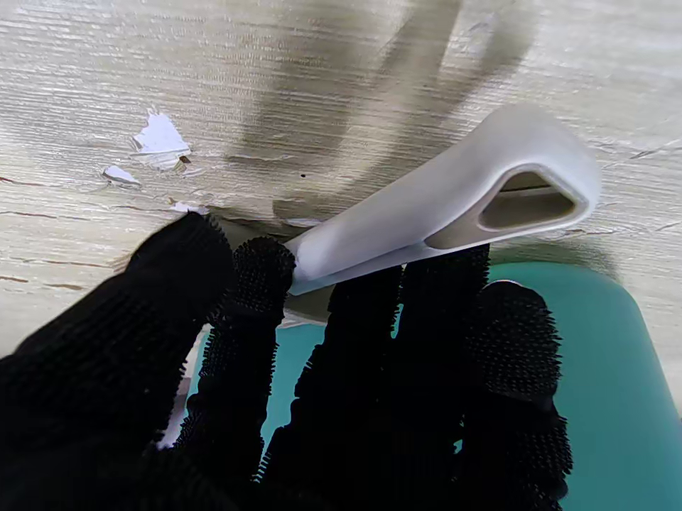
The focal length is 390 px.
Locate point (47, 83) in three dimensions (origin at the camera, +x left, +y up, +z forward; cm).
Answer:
(6.6, 3.9, 8.1)

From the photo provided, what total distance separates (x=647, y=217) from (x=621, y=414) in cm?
6.2

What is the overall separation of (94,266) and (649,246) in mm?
225

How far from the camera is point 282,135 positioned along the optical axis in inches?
3.84

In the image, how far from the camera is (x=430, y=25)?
74 millimetres

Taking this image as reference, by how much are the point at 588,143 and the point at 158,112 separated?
0.340 feet

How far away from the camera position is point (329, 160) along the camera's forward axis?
0.11 meters

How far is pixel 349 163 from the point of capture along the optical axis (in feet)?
0.35

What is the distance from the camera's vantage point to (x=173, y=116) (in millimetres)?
91

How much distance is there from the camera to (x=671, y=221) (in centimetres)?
13.5

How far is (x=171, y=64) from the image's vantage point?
7.8cm

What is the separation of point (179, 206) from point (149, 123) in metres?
0.04

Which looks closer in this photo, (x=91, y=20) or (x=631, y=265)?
(x=91, y=20)

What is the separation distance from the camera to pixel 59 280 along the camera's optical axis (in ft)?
0.61

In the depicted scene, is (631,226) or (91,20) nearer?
(91,20)

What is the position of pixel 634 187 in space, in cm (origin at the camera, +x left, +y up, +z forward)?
(-8.0, 1.8, 11.9)

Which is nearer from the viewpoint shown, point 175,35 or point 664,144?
point 175,35
